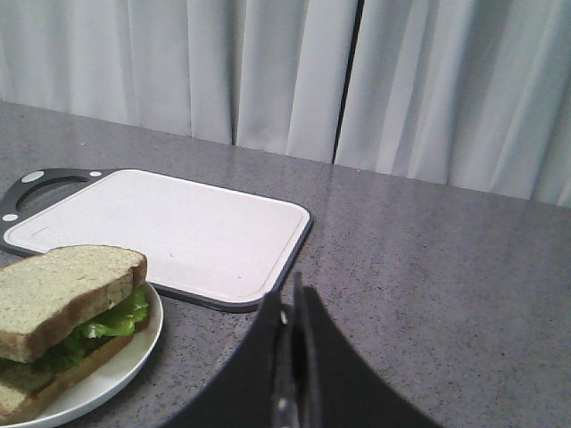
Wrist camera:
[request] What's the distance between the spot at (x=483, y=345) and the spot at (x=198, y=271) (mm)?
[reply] Roughly 280 mm.
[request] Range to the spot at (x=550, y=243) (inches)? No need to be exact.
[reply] About 24 in.
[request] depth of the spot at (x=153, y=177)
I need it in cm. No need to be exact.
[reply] Its depth is about 65 cm.
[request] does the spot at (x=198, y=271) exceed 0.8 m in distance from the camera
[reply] nope
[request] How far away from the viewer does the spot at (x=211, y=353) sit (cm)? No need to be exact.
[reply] About 36 cm.
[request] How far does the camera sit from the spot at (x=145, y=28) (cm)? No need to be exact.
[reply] It's 79 cm away.
